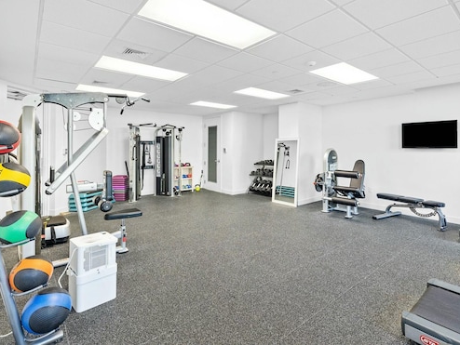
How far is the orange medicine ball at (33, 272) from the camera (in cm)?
161.7
